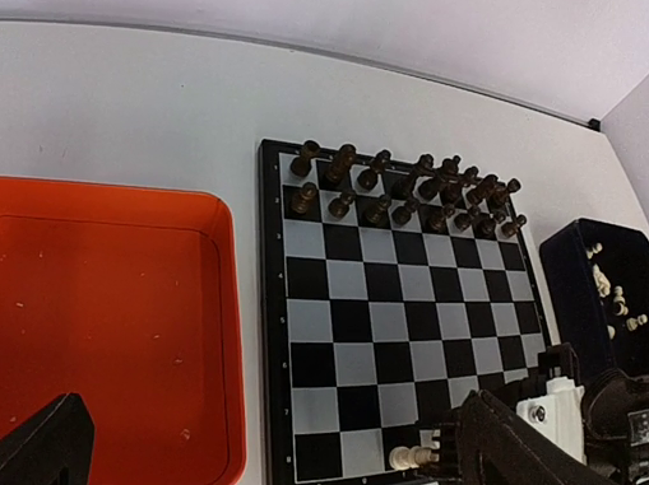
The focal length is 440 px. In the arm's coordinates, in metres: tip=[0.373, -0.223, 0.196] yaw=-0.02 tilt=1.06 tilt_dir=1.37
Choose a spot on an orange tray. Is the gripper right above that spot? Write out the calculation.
Orange tray: pixel (236, 326)
Where the gripper would land: (179, 444)
Offset right in the picture ~ 0.021 m
Offset up in the picture ~ 0.066 m
Picture right, in the arm's axes = (cos(yaw), sin(yaw)) = (cos(-0.02), sin(-0.02)) = (1.000, -0.020)
Picture up, in the arm's axes = (-sin(yaw), cos(yaw)) = (0.020, 1.000)
Move = offset right * picture right + offset up * picture up = 0.021 * (1.000, -0.020) + 0.066 * (0.020, 1.000) = (0.022, 0.066) m
New position = tip + move = (0.373, -0.223) + (0.022, 0.066) = (0.395, -0.157) m
Length of the move = sqrt(0.022**2 + 0.066**2) = 0.070 m
Lined up (within 0.02 m)? 0.070 >= 0.02, so no
